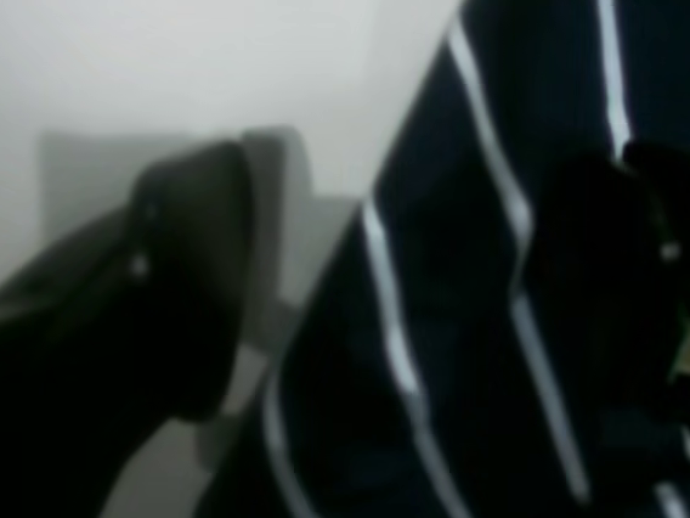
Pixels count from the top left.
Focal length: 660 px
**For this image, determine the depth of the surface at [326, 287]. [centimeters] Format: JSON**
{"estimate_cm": 11.6}

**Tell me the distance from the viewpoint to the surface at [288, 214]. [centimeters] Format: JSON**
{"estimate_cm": 11.7}

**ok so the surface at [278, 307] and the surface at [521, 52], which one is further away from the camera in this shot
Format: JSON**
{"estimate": "surface at [278, 307]"}

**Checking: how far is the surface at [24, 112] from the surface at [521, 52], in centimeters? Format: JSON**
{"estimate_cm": 8.3}

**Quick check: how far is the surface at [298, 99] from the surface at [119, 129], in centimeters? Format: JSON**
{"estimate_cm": 3.1}

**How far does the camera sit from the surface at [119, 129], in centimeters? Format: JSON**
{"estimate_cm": 11.6}

